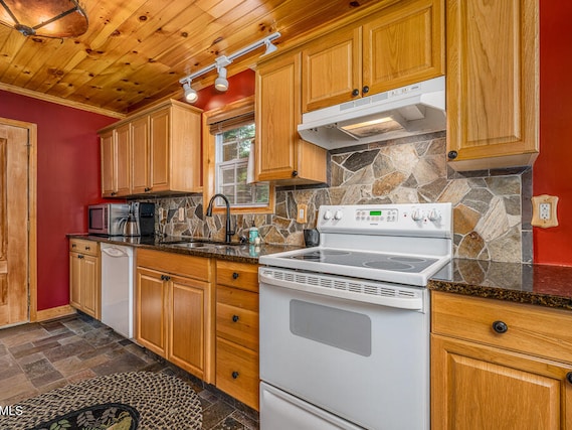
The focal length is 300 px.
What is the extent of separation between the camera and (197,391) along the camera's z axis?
79.5 inches

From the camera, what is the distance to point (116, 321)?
2704 millimetres

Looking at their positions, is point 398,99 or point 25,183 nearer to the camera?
point 398,99

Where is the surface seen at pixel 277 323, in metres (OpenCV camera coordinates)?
(-0.04, 0.54, 1.50)

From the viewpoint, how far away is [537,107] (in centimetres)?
118

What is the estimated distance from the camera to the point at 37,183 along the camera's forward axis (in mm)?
3308

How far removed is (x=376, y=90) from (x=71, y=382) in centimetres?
272

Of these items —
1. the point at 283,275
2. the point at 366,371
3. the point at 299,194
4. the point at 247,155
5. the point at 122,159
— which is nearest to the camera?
the point at 366,371

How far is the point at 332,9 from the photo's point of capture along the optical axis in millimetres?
2008

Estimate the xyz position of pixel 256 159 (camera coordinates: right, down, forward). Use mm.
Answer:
(-201, -384, 2108)

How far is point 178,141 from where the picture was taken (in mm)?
2900

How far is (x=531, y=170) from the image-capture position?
4.69 feet

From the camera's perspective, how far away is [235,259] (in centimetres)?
175

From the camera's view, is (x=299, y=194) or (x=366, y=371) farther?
(x=299, y=194)

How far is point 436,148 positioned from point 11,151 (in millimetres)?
3937

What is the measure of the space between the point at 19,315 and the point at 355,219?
362 cm

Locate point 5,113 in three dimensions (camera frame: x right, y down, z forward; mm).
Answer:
(-2866, -1038, 3135)

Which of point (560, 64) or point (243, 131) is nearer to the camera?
point (560, 64)

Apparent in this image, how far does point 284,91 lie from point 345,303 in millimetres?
1364

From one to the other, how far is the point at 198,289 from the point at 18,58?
2613 millimetres

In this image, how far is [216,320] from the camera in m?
1.87

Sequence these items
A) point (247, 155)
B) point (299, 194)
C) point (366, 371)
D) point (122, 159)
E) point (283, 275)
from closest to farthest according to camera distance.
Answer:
1. point (366, 371)
2. point (283, 275)
3. point (299, 194)
4. point (247, 155)
5. point (122, 159)

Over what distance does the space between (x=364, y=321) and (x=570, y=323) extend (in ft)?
2.04
